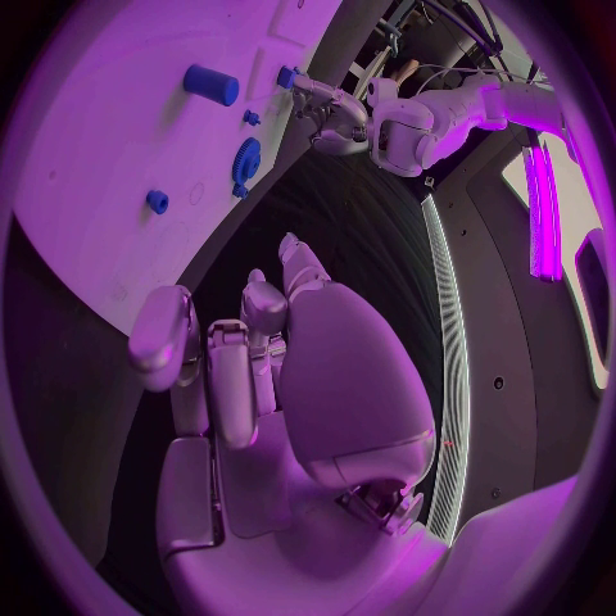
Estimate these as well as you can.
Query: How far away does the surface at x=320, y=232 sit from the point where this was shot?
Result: 75.3 centimeters.
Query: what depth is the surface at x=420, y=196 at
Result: 222.2 centimeters.
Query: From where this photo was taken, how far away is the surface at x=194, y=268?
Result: 27.4 centimeters.
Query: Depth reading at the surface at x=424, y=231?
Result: 198.9 centimeters.
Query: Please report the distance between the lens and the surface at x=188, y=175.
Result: 12.8 centimeters.
